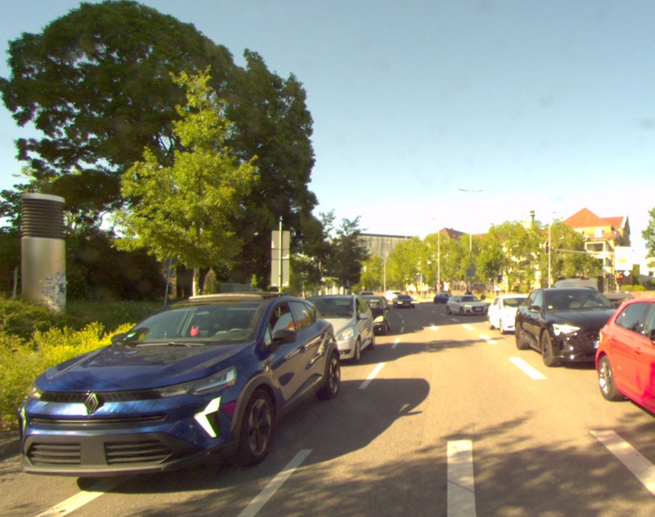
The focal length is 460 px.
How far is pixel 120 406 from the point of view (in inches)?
154

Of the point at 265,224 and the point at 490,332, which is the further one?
the point at 265,224

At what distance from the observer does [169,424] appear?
3847mm

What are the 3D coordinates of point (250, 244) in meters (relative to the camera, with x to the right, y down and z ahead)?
(-4.25, -0.72, 31.30)

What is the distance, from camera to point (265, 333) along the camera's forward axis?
6069 millimetres

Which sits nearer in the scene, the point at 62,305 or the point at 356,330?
the point at 356,330

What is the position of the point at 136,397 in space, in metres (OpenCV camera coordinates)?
(-1.36, 1.07, 3.99)

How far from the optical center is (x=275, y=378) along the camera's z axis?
16.5ft

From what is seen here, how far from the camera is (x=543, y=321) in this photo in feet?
28.7

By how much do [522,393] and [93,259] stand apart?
3643 cm

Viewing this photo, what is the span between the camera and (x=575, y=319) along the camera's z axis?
26.6 feet

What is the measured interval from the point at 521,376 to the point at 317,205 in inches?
1088

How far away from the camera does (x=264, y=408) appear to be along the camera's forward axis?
4.73 m

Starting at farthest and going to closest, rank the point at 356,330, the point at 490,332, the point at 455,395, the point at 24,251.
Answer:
the point at 490,332 > the point at 24,251 > the point at 356,330 > the point at 455,395

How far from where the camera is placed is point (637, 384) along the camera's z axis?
13.9ft

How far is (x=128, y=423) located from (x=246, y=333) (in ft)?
6.91

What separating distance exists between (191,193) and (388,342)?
811 centimetres

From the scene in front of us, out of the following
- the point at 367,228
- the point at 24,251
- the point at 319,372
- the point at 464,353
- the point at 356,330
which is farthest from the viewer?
the point at 367,228

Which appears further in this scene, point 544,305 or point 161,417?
point 544,305

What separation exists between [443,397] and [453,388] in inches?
25.2

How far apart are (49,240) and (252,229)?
46.3 feet

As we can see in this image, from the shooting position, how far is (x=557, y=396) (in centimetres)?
639

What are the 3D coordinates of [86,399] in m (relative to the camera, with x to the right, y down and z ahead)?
(-1.71, 1.09, 4.06)
